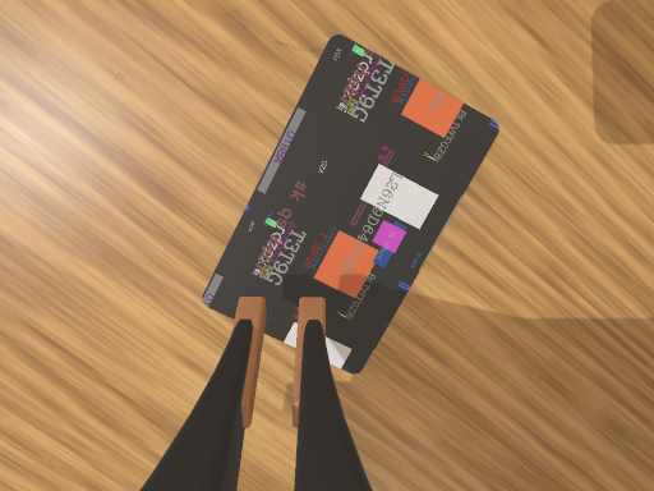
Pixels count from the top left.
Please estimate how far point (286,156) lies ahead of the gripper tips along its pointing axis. 3 centimetres
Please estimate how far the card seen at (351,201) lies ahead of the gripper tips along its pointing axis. 3 centimetres
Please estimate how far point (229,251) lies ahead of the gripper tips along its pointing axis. 2 centimetres
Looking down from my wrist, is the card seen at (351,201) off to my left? No
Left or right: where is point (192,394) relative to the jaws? Left
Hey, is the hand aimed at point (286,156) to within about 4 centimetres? Yes
